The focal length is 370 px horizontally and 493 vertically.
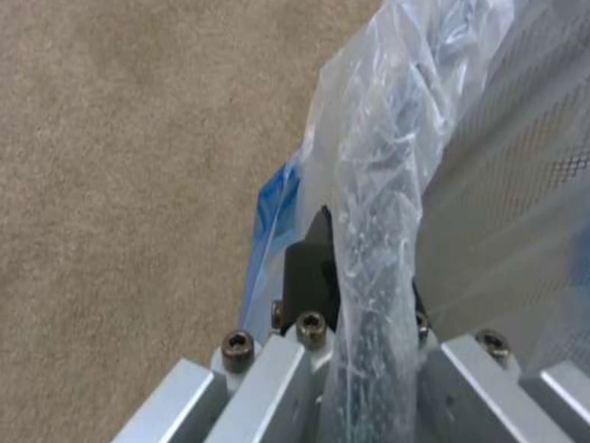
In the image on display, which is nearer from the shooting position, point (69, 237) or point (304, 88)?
point (69, 237)

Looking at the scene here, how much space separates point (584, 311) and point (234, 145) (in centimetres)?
31.7

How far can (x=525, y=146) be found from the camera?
0.620 ft

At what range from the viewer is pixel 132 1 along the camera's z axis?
0.429 metres

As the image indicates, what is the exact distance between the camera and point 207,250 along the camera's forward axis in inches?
14.06

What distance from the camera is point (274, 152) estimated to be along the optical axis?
1.317 ft

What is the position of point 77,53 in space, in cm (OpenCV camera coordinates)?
(-23.1, -13.4, 39.8)

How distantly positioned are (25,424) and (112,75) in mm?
261

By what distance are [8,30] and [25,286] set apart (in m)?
0.214

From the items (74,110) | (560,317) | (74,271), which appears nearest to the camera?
(560,317)

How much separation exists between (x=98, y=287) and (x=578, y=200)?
1.185 ft

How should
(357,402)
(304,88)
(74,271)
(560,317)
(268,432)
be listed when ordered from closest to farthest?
(268,432) → (357,402) → (560,317) → (74,271) → (304,88)

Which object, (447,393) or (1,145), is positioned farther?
(1,145)

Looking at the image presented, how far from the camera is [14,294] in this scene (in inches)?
12.52

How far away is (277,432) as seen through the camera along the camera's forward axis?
7.5cm

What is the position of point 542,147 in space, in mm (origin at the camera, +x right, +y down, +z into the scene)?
(130, -29, 186)

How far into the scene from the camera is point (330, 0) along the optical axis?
1.577ft

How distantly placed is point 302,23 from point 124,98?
220mm

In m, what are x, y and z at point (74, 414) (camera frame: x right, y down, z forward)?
(-0.181, 0.119, 0.299)

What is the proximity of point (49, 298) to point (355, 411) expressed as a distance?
0.325 meters

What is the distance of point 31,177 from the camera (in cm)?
35.1

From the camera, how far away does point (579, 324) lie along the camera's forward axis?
0.199m

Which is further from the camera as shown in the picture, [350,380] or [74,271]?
[74,271]
